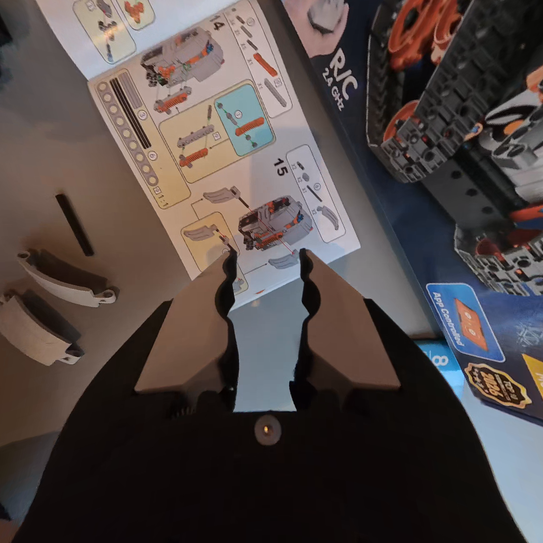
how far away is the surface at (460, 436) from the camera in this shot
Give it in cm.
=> It's 5.2 cm away.
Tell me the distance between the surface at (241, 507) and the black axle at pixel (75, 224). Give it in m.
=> approx 0.201 m
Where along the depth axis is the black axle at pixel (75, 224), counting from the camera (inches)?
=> About 6.5 in.
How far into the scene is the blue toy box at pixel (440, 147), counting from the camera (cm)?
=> I'd estimate 10.5 cm.
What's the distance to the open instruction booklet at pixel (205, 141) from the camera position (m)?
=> 0.158 m from the camera.
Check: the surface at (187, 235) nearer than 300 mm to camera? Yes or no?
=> yes
